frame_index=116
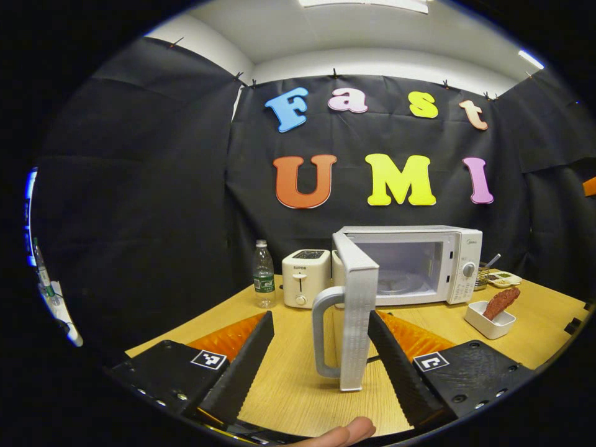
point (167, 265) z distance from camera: 27.1in.
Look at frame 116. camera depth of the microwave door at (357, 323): 5.3in.
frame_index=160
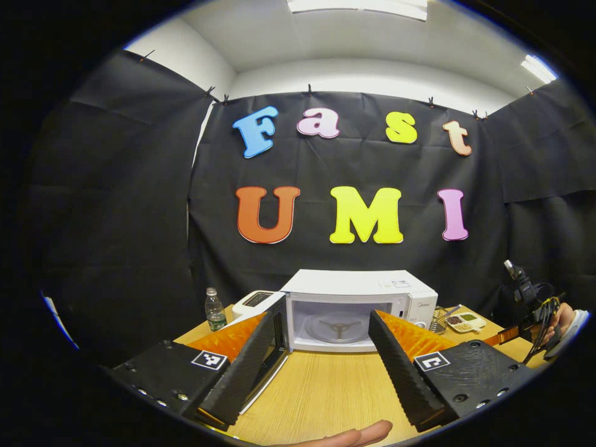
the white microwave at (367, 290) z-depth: 17.6in.
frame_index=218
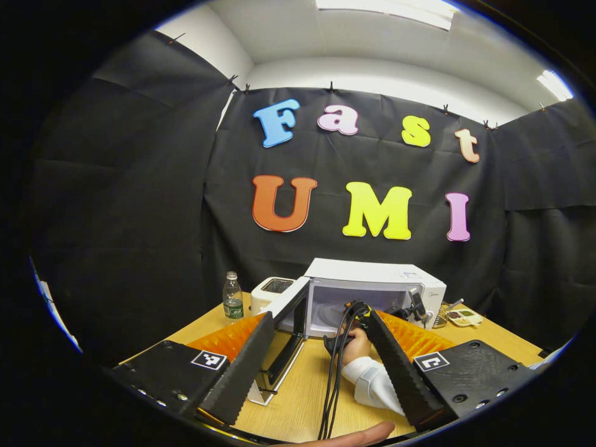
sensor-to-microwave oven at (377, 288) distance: 18.2in.
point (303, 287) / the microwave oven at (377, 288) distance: 7.8in.
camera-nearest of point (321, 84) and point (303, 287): Point (303, 287).
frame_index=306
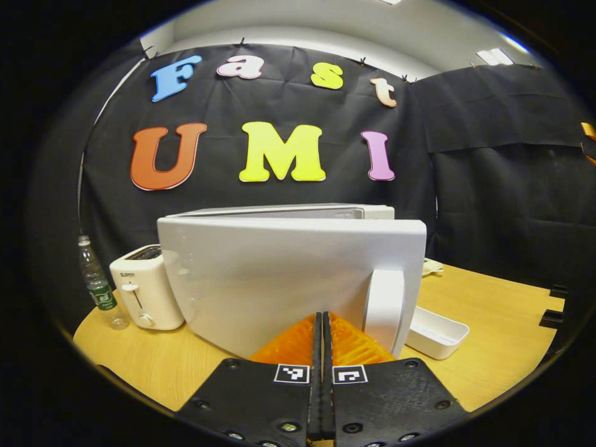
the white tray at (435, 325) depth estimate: 9.3in.
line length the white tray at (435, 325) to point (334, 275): 10.8in.
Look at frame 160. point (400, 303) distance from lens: 15.7in.
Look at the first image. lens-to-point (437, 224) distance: 30.8in.
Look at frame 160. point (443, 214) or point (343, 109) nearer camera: Point (443, 214).
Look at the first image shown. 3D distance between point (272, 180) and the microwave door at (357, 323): 35.4in.
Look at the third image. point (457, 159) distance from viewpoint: 33.0in.
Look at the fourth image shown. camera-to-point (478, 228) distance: 30.1in.
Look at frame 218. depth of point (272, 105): 38.1in.
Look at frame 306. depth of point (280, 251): 5.9in.
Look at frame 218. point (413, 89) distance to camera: 35.7in.
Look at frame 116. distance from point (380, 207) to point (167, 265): 39.2in.
